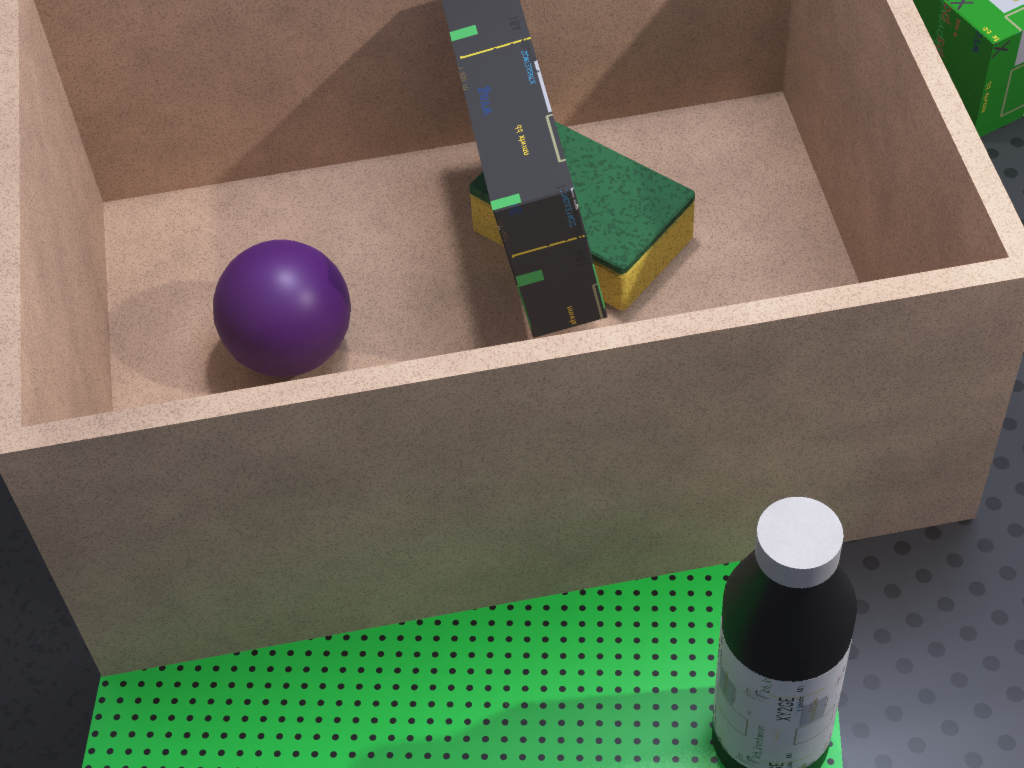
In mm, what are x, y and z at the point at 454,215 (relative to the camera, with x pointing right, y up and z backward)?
(-31, 89, -927)

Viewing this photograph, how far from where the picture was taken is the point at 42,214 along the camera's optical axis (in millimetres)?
761

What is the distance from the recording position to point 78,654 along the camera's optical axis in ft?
5.984

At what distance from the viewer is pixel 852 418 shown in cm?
71.8

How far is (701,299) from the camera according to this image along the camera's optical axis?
34.74 inches

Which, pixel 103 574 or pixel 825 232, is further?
pixel 825 232

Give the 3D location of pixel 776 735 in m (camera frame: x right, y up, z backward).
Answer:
(0.104, -0.138, -0.684)

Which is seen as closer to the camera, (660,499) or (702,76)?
(660,499)

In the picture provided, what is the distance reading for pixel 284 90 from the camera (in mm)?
907

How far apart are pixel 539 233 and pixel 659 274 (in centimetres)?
13.7

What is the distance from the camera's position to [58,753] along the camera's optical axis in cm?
175.6

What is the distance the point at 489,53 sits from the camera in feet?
2.699

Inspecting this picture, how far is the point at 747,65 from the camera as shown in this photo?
951 millimetres

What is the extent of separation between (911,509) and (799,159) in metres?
0.237

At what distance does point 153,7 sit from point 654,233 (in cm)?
26.9

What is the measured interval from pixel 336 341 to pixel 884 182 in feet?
0.884

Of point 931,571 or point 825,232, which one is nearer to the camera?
point 931,571
